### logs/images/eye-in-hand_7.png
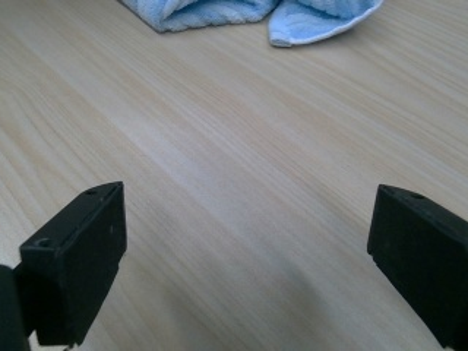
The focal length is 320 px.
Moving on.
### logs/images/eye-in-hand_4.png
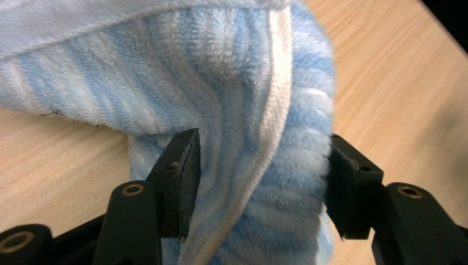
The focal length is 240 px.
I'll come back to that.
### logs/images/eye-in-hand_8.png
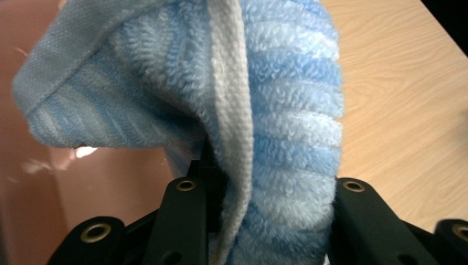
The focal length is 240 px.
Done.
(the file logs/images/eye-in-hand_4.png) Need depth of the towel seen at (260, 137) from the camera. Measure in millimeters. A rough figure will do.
That's 80 millimetres.
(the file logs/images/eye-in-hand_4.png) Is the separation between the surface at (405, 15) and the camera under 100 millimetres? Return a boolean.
False
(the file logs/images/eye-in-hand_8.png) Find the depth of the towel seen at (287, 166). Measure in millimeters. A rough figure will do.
Maybe 66 millimetres.
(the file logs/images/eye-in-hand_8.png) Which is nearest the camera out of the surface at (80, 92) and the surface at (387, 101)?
The surface at (80, 92) is closer.
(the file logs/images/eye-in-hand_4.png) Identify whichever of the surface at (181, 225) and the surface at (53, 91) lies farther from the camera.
The surface at (53, 91) is further away.
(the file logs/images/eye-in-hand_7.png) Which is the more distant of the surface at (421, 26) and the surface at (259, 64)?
The surface at (421, 26) is deeper.
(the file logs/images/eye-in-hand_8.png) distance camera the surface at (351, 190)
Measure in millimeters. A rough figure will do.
Looks like 73 millimetres.
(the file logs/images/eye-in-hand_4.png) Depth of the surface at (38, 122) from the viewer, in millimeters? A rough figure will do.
Close to 122 millimetres.
